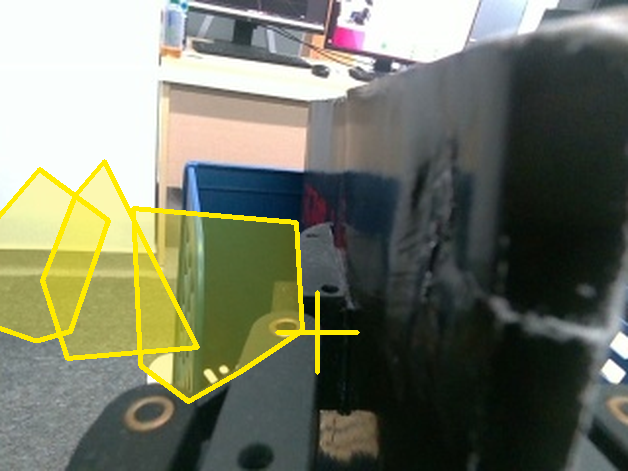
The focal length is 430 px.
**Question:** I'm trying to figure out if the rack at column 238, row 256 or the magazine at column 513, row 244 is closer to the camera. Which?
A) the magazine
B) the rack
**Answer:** A)

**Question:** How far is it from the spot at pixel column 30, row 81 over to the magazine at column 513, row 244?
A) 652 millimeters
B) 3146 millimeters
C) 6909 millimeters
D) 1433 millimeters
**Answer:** D)

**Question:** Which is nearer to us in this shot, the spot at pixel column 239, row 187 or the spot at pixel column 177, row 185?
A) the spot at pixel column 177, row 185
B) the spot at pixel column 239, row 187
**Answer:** B)

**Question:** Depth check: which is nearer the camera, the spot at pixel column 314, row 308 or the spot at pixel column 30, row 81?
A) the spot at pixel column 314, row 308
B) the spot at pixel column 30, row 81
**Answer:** A)

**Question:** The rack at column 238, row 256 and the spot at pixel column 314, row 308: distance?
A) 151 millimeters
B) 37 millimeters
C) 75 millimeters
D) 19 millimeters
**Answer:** A)

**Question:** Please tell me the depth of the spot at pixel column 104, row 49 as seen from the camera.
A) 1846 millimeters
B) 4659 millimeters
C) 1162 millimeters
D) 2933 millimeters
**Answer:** C)

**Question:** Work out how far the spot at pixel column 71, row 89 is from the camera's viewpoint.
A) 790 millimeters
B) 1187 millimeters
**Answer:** B)

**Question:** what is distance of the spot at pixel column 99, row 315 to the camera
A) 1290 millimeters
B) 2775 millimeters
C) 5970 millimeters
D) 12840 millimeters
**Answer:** A)

